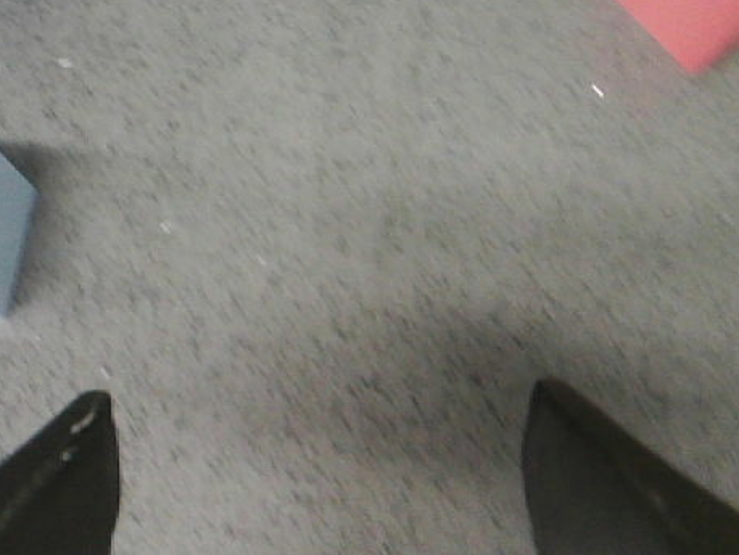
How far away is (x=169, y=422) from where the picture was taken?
319mm

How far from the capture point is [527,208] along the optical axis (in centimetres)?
35.2

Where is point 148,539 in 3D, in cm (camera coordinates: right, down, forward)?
(-8.5, 10.0, 30.8)

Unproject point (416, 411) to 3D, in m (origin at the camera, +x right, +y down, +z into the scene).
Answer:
(0.019, 0.054, 0.327)

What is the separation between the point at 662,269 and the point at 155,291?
8.52 inches

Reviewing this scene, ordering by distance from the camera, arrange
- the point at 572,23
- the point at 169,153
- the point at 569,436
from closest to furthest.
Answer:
1. the point at 569,436
2. the point at 169,153
3. the point at 572,23

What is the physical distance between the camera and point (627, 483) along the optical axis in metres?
0.088

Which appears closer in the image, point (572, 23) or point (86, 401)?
point (86, 401)

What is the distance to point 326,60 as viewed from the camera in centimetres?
36.4

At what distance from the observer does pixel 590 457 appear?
0.311ft

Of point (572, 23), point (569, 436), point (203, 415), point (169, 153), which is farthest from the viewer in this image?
point (572, 23)

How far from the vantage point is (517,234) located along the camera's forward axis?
34.9 cm

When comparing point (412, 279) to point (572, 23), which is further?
point (572, 23)

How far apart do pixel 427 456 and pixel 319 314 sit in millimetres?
71

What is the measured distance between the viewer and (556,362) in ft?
1.104

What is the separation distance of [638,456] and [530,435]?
23 mm

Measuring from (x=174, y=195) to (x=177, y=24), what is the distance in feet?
0.281

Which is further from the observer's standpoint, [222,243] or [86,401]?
[222,243]

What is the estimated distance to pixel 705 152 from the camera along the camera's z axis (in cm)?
36.5

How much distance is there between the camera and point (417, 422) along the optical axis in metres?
0.327

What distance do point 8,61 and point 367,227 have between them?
18.3 cm

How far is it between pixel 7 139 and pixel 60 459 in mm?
294

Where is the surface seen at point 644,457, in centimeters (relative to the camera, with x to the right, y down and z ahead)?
(3.1, 2.0, 9.5)
